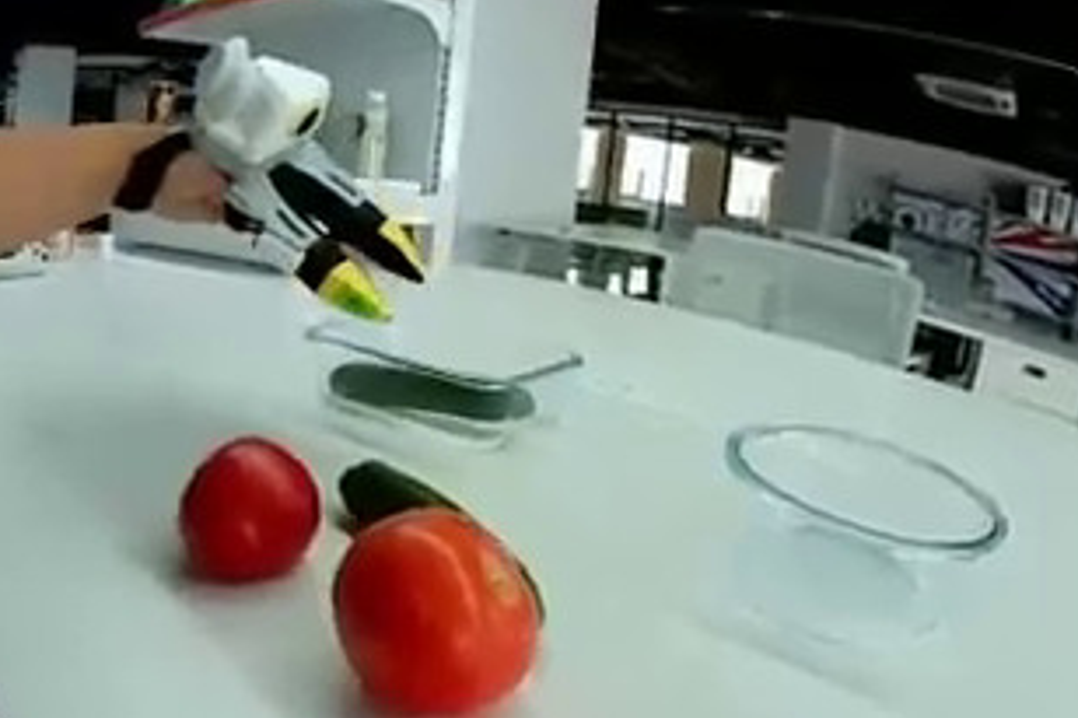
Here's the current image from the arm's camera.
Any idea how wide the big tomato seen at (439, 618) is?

~2.7 in

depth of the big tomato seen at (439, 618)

~9.5 in

